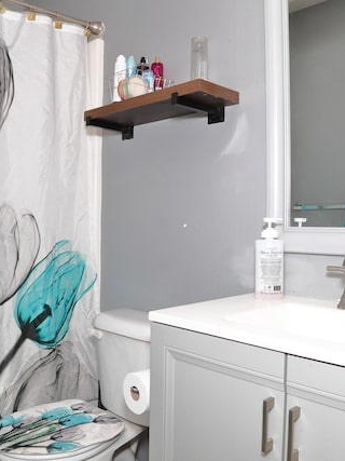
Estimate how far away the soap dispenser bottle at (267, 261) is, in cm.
125.5
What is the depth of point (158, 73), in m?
1.591
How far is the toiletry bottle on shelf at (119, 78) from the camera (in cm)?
167.8
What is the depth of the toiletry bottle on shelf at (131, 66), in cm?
164.0
